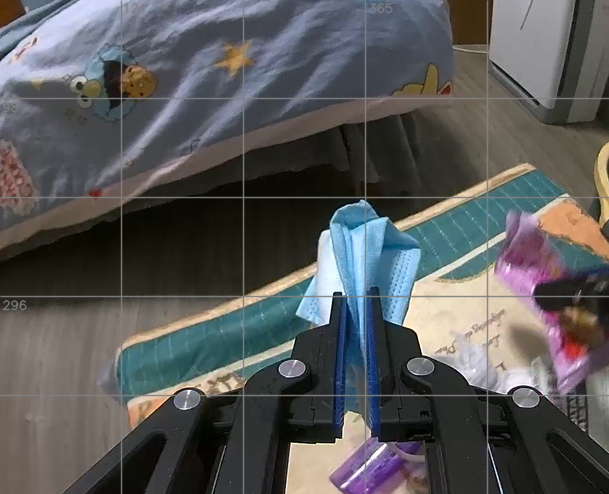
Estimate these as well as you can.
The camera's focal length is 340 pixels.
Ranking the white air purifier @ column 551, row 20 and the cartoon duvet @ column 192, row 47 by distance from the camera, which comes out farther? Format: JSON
{"value": "white air purifier"}
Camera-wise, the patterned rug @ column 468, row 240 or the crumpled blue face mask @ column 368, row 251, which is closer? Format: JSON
{"value": "crumpled blue face mask"}
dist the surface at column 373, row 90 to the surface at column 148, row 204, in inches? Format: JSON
{"value_in": 17.5}
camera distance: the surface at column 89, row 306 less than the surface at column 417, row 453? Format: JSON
{"value": false}
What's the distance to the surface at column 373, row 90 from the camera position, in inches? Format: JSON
{"value_in": 14.2}
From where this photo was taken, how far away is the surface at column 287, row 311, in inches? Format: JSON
{"value_in": 11.5}
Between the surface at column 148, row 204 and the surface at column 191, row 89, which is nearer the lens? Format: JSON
{"value": "surface at column 191, row 89"}
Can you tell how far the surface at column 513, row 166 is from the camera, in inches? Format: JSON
{"value_in": 26.2}
